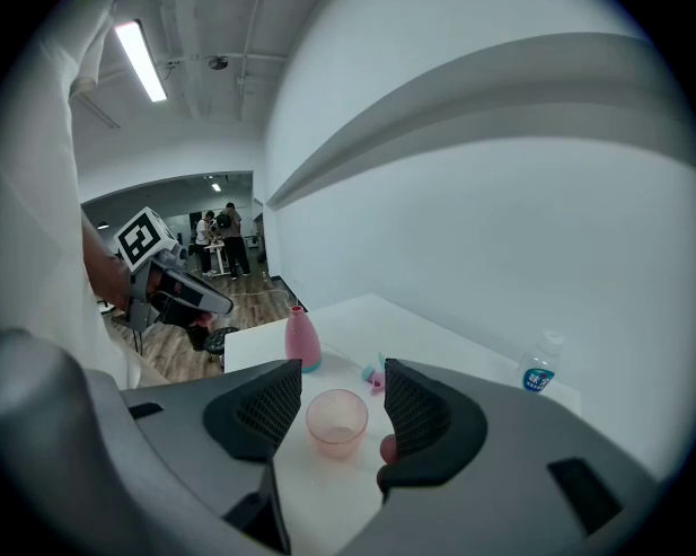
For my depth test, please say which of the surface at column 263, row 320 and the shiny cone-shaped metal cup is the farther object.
shiny cone-shaped metal cup not visible
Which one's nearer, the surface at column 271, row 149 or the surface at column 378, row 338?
the surface at column 378, row 338
